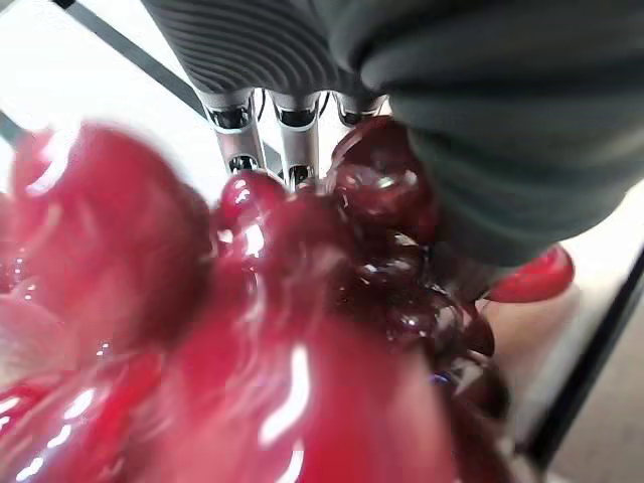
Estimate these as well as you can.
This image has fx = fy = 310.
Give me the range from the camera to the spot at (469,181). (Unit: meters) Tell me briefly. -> The distance between the lens and the spot at (469,181) is 0.060 meters.
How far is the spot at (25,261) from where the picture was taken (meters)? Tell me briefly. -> The distance between the lens and the spot at (25,261) is 0.083 meters.
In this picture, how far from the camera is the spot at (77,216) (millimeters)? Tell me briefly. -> From the lens, the spot at (77,216) is about 78 millimeters away.
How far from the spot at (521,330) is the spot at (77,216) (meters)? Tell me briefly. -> The estimated distance from the spot at (521,330) to the spot at (77,216) is 0.137 meters.
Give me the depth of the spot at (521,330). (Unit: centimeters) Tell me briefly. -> Relative to the camera, the spot at (521,330) sits at a depth of 10.9 centimeters.
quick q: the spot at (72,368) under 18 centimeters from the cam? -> yes
